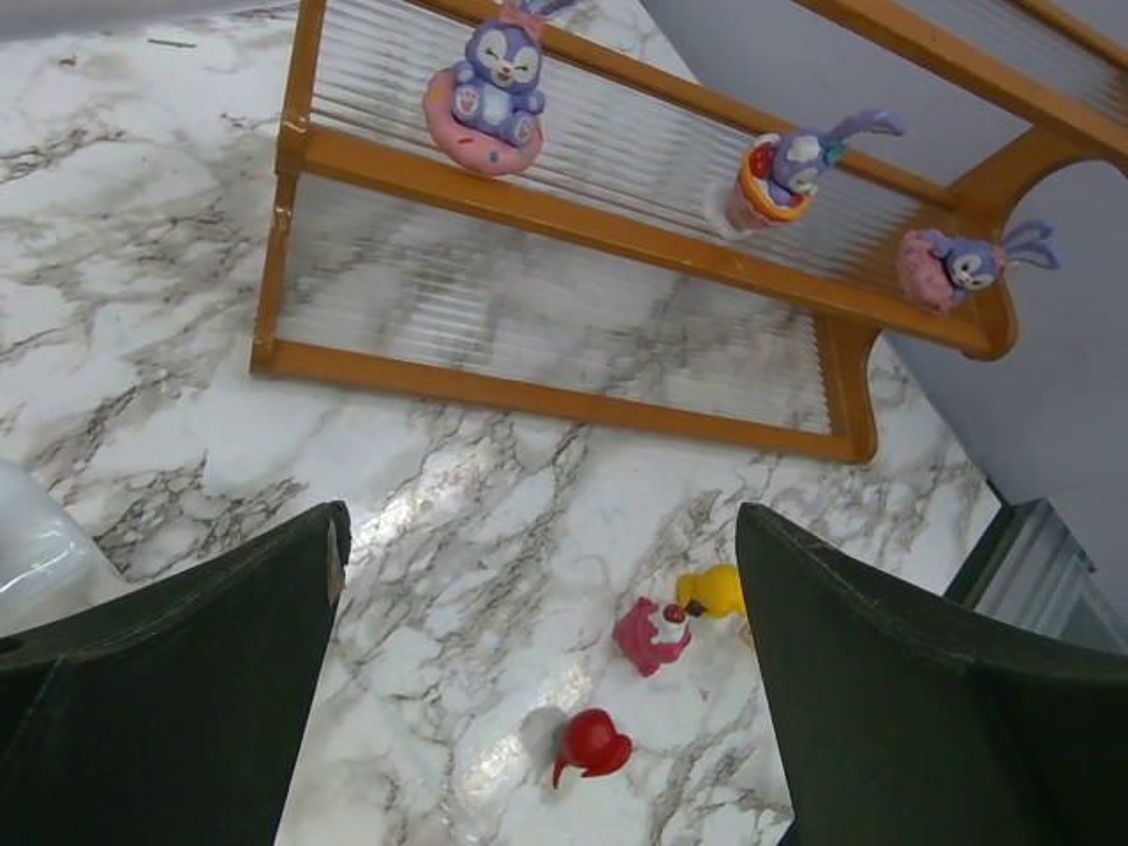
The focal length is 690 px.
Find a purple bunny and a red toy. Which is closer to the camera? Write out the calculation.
Purple bunny: pixel (804, 154), depth ≈ 35.2 cm
Red toy: pixel (653, 635), depth ≈ 42.5 cm
Depths: 35.2 < 42.5
Closer to the camera: purple bunny
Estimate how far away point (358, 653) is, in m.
0.394
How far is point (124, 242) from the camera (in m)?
0.411
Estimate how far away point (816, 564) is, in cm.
10.3
